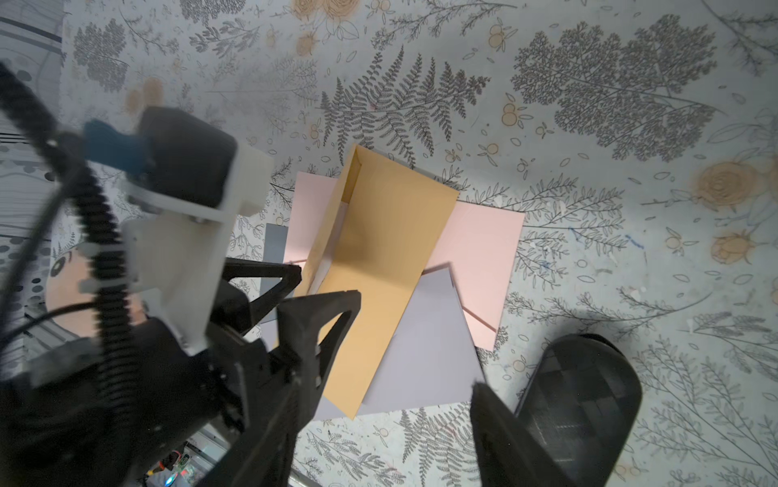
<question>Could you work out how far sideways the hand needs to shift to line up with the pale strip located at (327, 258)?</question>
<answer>left: 5.8 cm</answer>
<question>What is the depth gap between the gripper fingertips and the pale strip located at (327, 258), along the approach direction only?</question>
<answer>16.8 cm</answer>
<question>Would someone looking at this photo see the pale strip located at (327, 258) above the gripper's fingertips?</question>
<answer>yes</answer>
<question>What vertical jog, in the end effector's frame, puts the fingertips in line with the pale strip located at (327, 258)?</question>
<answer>down: 4.3 cm</answer>
